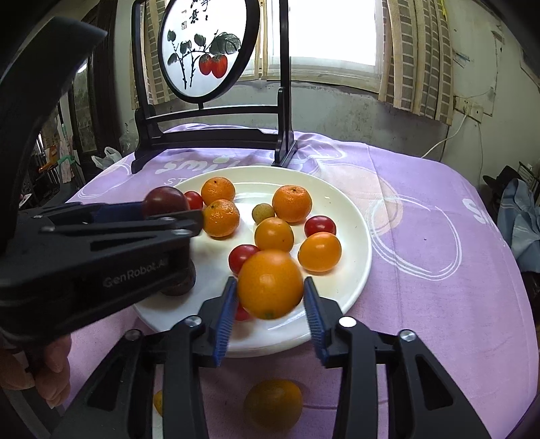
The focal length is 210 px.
distance camera to the brownish-orange round fruit @ (270,282): 9.6 cm.
range the red tomato @ (321,223) to the white oval plate @ (255,337): 12.2 cm.
width (the brownish-orange round fruit @ (270,282)): 3.3 cm.
